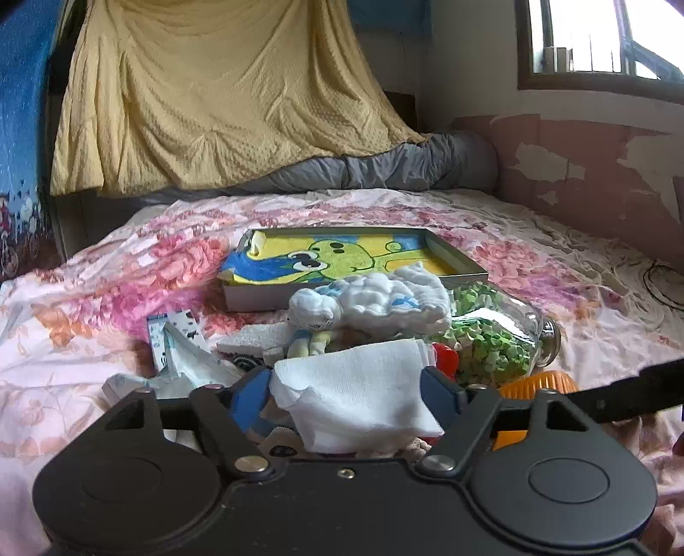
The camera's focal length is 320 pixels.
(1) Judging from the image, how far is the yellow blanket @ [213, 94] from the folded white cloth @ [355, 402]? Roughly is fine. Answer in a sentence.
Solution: The 3D distance between the yellow blanket @ [213, 94] and the folded white cloth @ [355, 402] comes to 146 centimetres.
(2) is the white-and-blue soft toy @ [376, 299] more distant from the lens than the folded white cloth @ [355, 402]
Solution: yep
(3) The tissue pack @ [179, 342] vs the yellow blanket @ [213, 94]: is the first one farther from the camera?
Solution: nope
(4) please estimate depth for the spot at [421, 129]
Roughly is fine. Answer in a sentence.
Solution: From the viewpoint of this photo, the spot at [421, 129] is 179 centimetres away.
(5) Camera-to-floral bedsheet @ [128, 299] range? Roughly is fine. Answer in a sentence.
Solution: Relative to the camera, the floral bedsheet @ [128, 299] sits at a depth of 32 centimetres.
